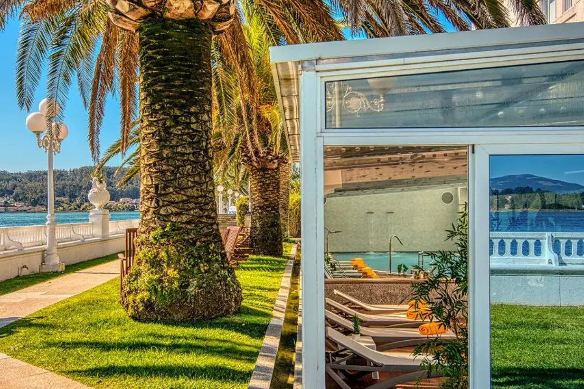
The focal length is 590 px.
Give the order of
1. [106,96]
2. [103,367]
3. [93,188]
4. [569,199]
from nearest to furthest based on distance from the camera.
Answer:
1. [569,199]
2. [103,367]
3. [106,96]
4. [93,188]

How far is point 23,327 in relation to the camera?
843cm

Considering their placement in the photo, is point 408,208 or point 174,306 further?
point 408,208

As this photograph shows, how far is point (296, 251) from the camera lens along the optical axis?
2217 cm

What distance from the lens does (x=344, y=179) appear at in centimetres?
1186

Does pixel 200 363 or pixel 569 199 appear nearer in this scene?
pixel 569 199

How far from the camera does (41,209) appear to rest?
27808 millimetres

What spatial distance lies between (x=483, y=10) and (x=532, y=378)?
4.77 meters

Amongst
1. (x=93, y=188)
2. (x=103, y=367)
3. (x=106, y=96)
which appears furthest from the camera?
(x=93, y=188)

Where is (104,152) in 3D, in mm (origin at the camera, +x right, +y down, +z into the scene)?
(-7313, -1655, 22645)

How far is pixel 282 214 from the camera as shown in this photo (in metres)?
25.9

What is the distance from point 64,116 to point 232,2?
225 inches

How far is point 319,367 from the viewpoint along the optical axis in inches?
169

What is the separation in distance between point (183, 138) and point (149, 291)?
7.28 feet

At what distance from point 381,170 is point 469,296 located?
6.70 meters

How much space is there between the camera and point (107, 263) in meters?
18.7

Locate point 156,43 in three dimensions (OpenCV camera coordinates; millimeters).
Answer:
(-1935, -2155, 8346)

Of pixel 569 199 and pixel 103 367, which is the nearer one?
pixel 569 199

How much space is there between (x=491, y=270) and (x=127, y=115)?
10748 mm

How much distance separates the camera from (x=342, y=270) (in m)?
12.7

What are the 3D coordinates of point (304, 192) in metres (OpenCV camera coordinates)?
(0.08, -0.02, 4.31)

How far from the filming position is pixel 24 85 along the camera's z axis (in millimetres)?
11462

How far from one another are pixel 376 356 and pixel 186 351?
2.55m
